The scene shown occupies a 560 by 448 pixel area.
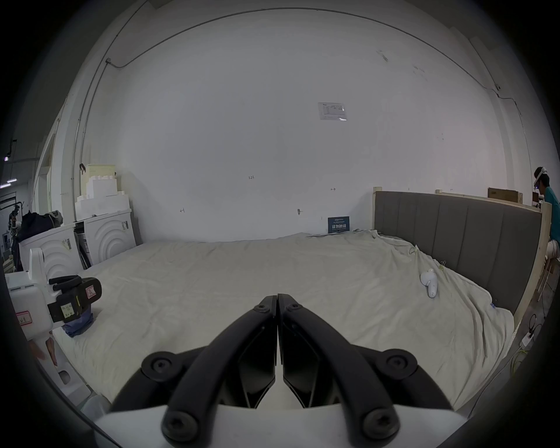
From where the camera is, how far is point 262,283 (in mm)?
591

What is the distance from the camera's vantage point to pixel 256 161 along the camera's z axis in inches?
46.31

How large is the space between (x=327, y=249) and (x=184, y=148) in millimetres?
1350

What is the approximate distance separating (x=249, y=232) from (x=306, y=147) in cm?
78.5

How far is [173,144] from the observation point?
45.41 inches

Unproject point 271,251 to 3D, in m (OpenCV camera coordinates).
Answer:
(-0.049, 0.151, 0.908)

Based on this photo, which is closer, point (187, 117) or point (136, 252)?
point (136, 252)

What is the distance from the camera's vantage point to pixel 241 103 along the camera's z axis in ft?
3.539

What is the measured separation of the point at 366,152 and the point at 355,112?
350 mm

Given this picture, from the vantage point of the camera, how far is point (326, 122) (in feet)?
3.592

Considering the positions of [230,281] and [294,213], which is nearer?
[230,281]

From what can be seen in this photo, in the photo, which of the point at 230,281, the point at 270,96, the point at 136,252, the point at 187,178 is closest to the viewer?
the point at 230,281

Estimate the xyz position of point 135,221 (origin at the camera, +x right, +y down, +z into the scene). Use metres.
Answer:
(-1.506, -0.028, 1.295)

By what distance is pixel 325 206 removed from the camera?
122.4 centimetres

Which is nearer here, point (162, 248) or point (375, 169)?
point (162, 248)

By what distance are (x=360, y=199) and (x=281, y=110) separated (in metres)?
0.934

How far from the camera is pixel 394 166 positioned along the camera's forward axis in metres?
1.136

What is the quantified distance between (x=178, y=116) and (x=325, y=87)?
4.238ft

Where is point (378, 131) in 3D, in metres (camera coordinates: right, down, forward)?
(0.815, -0.769, 1.084)

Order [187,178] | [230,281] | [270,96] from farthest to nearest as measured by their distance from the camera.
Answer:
[187,178]
[270,96]
[230,281]

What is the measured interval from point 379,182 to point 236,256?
3.944 ft

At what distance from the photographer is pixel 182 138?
1143 mm

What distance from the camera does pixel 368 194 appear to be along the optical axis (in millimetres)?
1193
